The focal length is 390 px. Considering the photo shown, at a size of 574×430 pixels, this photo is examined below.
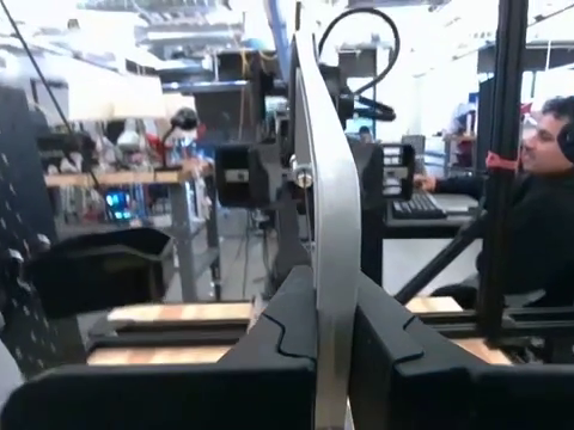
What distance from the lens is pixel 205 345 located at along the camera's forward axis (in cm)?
72.0

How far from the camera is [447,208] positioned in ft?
4.087

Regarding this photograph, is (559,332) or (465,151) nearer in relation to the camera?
(559,332)

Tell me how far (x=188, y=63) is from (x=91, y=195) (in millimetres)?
2532

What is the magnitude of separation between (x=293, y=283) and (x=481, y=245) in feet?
2.262

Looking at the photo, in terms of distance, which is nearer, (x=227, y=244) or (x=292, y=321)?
(x=292, y=321)

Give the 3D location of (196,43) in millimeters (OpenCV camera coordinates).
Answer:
(-997, -1902, 4332)

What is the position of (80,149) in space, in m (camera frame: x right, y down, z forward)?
(-1.197, -0.378, 2.284)

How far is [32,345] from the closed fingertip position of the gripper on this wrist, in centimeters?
32.7

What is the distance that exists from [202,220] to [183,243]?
16.76 inches

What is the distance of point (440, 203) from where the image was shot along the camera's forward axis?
1334 millimetres

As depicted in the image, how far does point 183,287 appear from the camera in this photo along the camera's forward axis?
2.326 meters

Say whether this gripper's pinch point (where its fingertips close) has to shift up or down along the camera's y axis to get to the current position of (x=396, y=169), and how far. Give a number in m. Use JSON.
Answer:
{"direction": "up", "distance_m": 0.064}

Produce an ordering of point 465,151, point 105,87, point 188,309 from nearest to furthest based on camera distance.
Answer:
point 188,309 → point 105,87 → point 465,151

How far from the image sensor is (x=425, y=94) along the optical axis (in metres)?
4.488

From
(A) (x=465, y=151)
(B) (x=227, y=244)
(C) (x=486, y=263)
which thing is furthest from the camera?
(A) (x=465, y=151)

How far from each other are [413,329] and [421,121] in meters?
4.862

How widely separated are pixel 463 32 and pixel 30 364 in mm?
5049

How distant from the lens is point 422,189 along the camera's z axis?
1.580 metres

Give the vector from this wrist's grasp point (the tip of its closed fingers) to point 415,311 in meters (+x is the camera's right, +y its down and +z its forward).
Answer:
(0.256, 0.181, 0.690)

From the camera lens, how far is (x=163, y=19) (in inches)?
166.28

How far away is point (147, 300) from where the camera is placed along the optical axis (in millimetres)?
337

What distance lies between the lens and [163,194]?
2309 mm

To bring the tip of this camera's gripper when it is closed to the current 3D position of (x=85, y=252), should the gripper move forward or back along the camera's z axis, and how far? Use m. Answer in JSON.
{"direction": "forward", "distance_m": 0.217}

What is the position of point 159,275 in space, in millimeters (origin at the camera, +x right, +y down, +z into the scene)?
(-111, 53, 341)

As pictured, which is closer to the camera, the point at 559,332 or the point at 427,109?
the point at 559,332

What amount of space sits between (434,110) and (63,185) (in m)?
3.882
